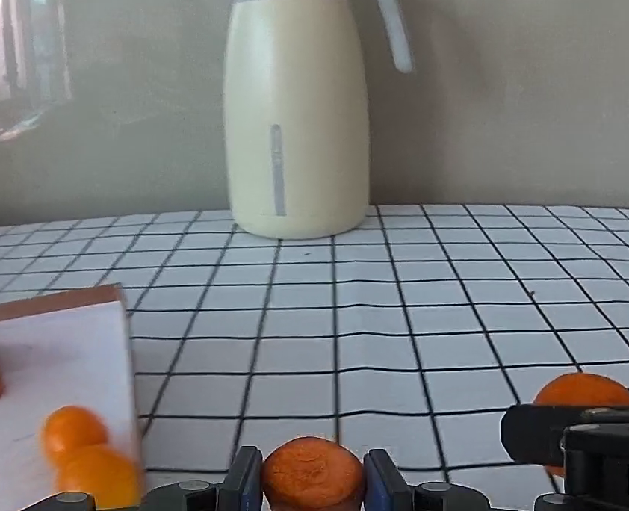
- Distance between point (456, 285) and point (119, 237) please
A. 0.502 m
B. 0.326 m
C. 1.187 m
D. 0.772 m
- B
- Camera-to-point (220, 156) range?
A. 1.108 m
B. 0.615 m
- B
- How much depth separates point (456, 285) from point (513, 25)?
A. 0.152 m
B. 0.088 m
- A
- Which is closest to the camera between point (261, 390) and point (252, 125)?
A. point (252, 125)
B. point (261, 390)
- B
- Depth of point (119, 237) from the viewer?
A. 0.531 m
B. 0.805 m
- A
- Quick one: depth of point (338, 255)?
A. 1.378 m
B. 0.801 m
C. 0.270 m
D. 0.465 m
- D
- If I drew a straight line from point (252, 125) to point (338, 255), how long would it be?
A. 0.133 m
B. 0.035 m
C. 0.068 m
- A
